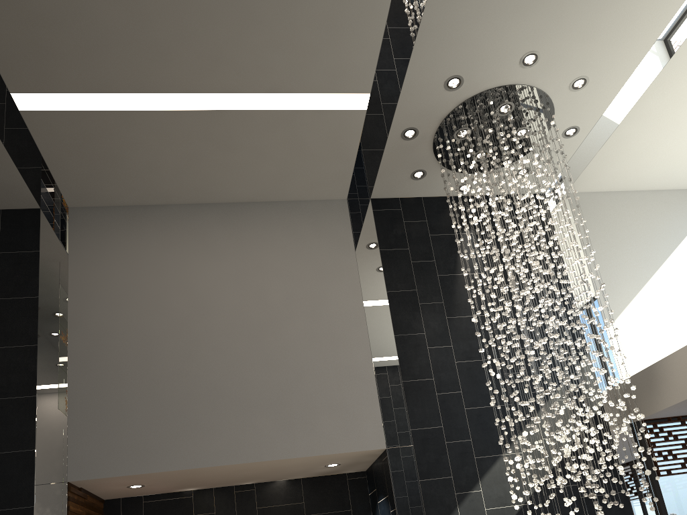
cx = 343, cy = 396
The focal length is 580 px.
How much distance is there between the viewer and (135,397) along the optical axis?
598 centimetres

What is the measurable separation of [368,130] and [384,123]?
18 cm

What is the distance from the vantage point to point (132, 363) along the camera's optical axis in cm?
609

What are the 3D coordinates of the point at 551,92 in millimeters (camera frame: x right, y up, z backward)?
(2103, 3082, -5858)

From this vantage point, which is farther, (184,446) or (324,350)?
(324,350)

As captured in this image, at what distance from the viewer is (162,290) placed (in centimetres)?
639

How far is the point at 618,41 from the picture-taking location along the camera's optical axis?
211 inches

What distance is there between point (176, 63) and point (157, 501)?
183 inches

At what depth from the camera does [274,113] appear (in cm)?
564

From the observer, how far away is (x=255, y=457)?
19.6ft

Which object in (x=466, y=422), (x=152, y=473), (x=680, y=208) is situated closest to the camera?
(x=152, y=473)

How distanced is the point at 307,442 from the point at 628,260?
4.77 metres

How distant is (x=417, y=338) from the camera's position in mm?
6632

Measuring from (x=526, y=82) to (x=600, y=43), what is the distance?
693mm

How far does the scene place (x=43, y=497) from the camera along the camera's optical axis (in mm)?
5566

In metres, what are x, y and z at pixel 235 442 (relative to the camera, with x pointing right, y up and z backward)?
(-1.12, -0.47, -5.98)

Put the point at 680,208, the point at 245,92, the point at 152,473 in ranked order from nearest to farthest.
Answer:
1. the point at 245,92
2. the point at 152,473
3. the point at 680,208

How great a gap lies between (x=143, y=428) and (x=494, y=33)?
4.94 metres

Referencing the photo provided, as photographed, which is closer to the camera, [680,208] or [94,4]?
[94,4]

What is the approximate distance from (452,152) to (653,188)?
3.17 metres

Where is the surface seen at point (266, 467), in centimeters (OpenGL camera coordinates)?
(-84, -78, -631)

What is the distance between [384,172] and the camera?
6703 millimetres

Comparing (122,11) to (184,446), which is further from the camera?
(184,446)
